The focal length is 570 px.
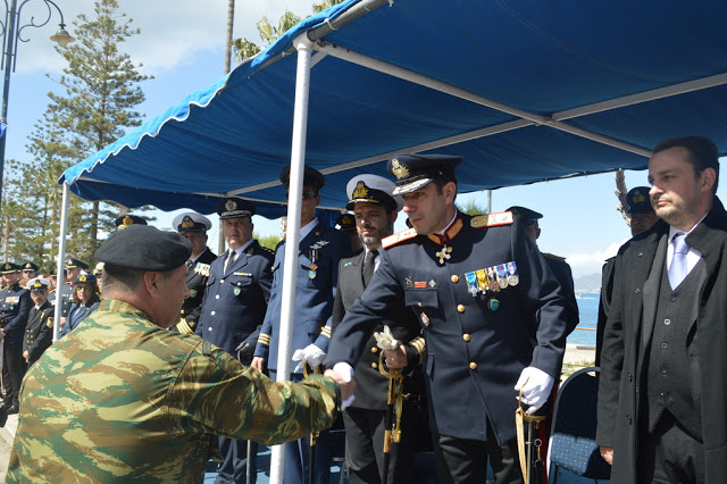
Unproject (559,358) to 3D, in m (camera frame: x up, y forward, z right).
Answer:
(-0.49, 2.38, 0.82)

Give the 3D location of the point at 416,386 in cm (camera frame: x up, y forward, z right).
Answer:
(-81, 319, 30)

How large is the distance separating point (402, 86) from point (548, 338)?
77.8 inches

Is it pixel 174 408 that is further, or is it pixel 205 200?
pixel 205 200

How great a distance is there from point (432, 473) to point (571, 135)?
2.97 meters

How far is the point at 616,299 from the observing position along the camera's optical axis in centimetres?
242

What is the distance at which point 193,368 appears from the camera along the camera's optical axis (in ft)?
5.57

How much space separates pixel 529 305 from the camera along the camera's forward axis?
2594 millimetres

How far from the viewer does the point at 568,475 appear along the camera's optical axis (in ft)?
15.7

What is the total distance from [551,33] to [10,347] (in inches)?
409

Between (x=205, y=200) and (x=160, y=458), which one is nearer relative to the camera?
(x=160, y=458)

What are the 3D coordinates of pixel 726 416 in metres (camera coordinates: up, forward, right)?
(-0.58, 1.89, 1.20)

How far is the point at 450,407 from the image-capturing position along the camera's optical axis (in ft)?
8.64

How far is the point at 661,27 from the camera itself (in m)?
2.72

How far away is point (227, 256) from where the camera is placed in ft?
15.9

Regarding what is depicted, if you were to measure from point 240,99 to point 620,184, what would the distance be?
1718cm

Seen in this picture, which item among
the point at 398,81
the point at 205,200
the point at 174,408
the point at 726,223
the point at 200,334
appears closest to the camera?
the point at 174,408

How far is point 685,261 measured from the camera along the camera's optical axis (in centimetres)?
217

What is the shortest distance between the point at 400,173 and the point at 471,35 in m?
0.80

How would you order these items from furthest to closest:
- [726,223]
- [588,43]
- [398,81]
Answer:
[398,81]
[588,43]
[726,223]

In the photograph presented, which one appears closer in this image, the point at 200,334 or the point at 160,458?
the point at 160,458

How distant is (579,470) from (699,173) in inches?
72.2

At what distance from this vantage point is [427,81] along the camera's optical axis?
348 cm
